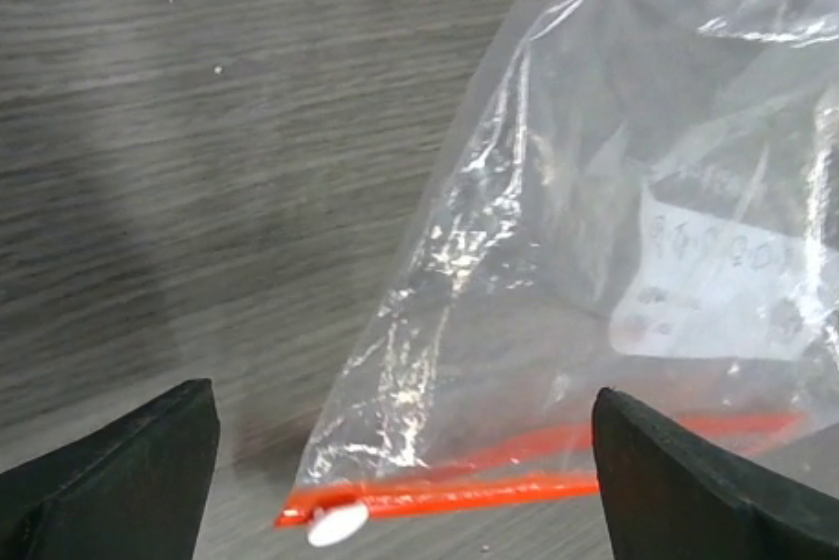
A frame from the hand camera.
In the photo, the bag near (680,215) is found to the right of the gripper.
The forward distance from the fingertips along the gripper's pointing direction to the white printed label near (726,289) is 4in.
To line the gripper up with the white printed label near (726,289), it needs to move 5in right.
